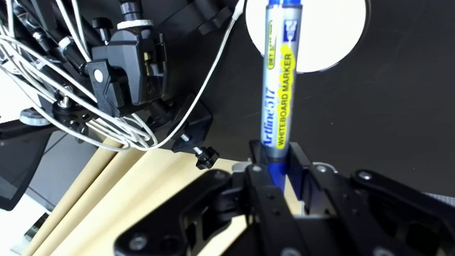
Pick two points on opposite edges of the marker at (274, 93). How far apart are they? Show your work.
True size ~ 1.6 cm
Edges: (262, 92), (293, 95)
Apparent size = sqrt((293 - 262)**2 + (95 - 92)**2) = 31 px
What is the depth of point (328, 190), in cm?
10.3
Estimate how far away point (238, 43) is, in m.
0.342
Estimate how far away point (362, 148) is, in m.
0.383
